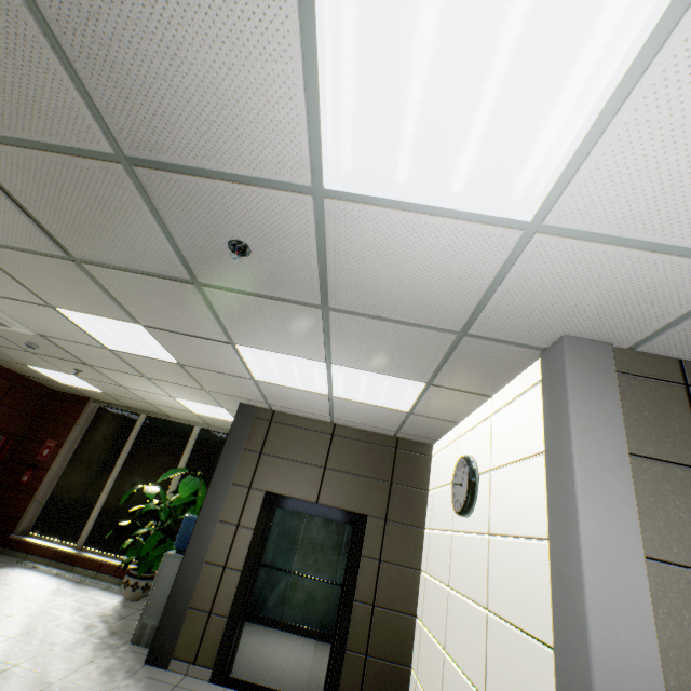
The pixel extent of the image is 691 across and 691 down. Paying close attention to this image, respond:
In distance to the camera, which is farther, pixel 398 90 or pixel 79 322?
pixel 79 322

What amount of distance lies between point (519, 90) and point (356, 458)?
4.85m

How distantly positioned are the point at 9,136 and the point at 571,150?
2591mm

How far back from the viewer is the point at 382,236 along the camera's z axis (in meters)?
1.81

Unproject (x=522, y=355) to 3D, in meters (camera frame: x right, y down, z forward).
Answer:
(1.30, 0.08, 2.54)

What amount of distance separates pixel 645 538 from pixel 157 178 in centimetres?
306

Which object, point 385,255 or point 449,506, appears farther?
point 449,506

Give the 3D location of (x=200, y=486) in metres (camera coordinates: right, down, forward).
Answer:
(-2.80, 2.71, 6.65)

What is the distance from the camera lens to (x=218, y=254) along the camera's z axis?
2.24 metres

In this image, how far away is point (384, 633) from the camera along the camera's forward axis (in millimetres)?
4293

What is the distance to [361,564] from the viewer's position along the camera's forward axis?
462 centimetres

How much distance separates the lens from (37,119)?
1.62 m

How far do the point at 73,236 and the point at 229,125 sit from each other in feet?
5.65

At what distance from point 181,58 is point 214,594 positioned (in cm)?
542

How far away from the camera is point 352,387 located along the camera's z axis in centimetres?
387

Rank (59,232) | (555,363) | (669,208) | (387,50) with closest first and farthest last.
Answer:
(387,50) < (669,208) < (555,363) < (59,232)

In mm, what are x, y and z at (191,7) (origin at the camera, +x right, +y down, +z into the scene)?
(-496, -1092, 1114)

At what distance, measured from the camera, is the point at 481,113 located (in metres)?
1.21

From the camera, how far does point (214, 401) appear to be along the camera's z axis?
589 cm

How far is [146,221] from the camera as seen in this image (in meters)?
2.11

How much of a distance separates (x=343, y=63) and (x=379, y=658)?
564 cm

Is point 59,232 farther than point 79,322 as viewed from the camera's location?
No

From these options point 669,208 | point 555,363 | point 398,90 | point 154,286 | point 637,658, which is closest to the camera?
point 398,90
